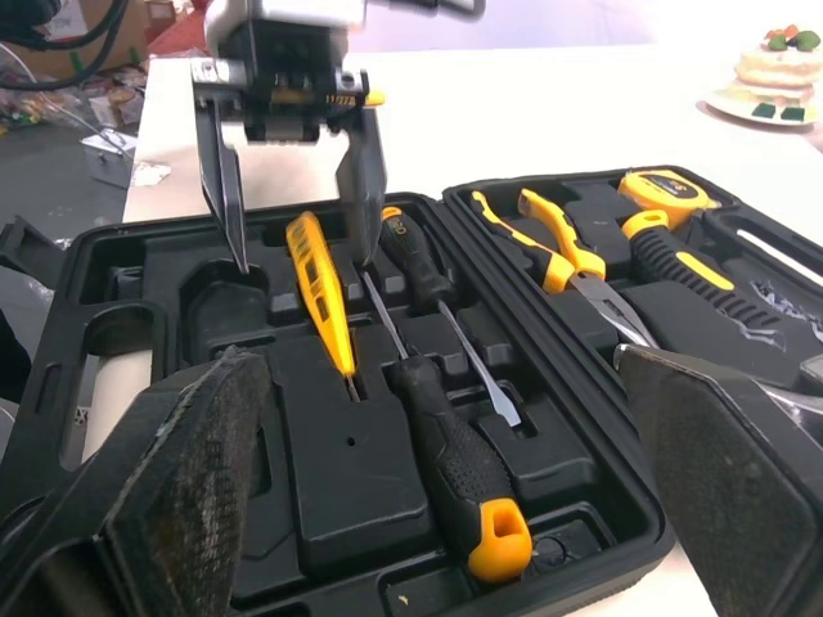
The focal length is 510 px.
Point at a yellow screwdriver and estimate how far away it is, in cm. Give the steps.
Position in the image: (318, 282)
Endpoints: (310, 313), (342, 302)
Size in the image = sqrt((342 - 310)^2 + (313 - 302)^2) = 34 px
Actual size: about 1.5 cm
Depth = focal length * actual size / size in the image = 510 * 1.5 / 34 = 22.5 cm
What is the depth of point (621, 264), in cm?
26.6
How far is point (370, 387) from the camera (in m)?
0.194
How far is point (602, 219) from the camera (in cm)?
29.2
